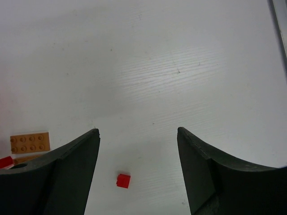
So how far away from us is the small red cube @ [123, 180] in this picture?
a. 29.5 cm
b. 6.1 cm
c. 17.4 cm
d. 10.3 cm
a

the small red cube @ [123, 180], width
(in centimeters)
2.0 cm

